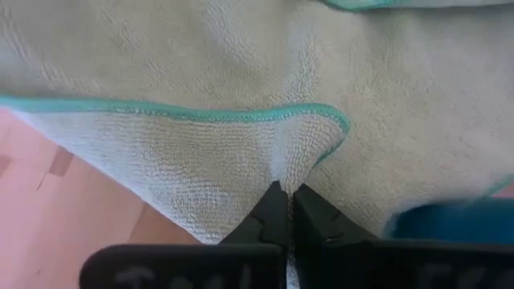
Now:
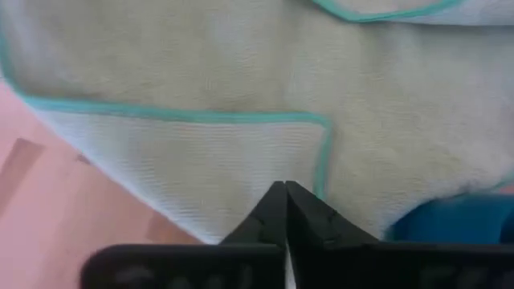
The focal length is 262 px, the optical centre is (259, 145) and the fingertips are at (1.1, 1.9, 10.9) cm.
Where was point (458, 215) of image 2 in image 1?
[470, 218]
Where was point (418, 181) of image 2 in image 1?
[424, 178]
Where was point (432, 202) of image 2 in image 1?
[440, 203]
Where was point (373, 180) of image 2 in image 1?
[377, 179]
